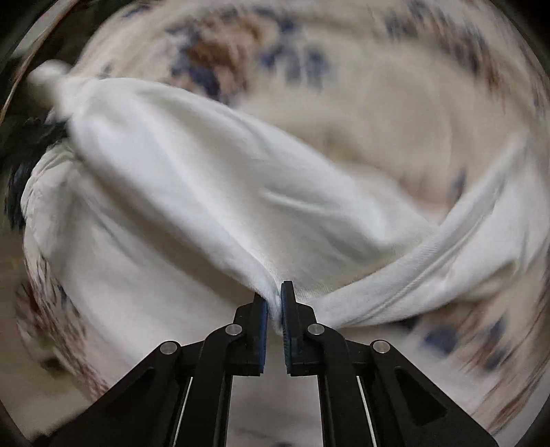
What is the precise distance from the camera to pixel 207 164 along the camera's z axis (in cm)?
12.5

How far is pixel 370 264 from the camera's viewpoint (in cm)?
11.9

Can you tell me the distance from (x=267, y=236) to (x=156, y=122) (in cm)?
12.1

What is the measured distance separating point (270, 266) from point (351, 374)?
0.087m

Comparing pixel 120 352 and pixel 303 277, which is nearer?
pixel 303 277

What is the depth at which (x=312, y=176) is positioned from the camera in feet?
0.370

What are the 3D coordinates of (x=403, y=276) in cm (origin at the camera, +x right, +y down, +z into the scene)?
(7.5, 2.5, 10.4)

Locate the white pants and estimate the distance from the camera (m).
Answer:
(193, 193), 0.121 m

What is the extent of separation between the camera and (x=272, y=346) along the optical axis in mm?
145

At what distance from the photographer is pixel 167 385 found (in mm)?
43

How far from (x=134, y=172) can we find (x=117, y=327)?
0.546 feet

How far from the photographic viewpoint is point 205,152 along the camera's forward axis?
0.124 metres

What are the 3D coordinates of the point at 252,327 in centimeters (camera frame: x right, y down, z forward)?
(-0.8, 3.6, 7.5)

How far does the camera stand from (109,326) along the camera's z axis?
164mm

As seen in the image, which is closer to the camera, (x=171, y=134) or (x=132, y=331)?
(x=171, y=134)

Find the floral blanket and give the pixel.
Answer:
(378,113)

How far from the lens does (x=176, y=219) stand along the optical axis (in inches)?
4.62

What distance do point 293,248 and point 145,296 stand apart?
14.4 cm

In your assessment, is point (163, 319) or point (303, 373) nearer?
point (303, 373)
